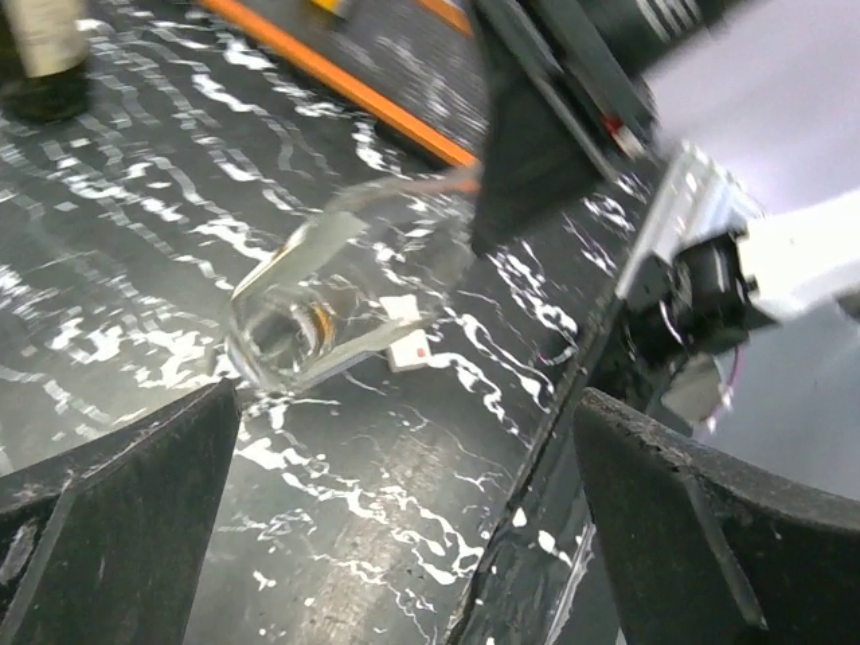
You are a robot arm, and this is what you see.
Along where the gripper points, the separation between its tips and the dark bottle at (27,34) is 31 cm.
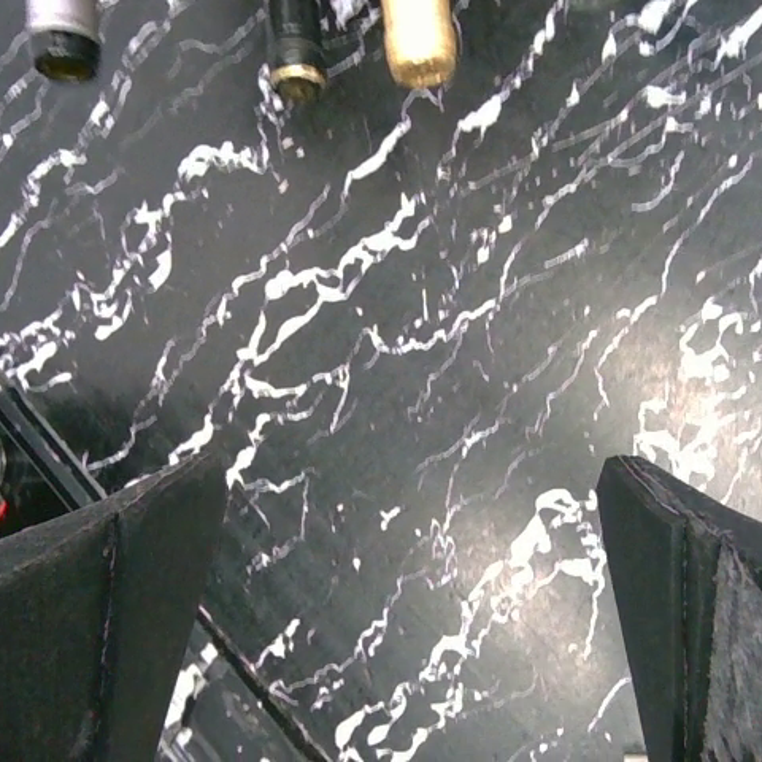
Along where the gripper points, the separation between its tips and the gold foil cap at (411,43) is 20 cm.
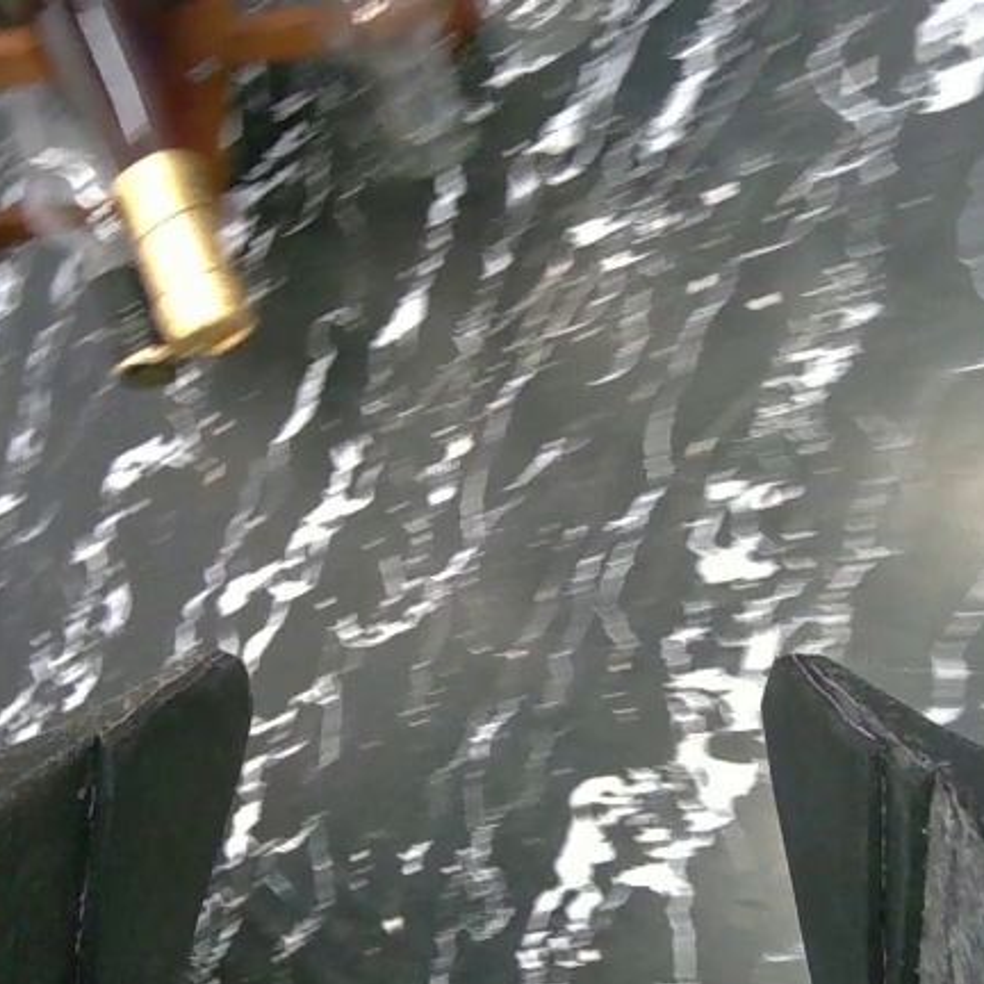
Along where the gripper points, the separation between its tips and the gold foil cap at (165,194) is 23 cm.
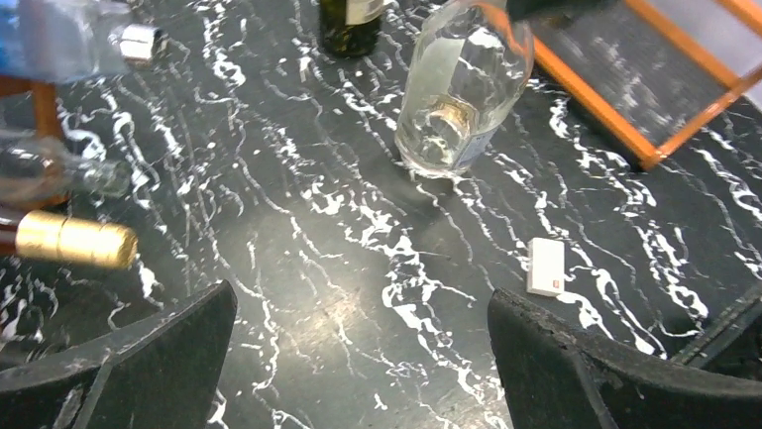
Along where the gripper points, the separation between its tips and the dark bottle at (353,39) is 41 cm.
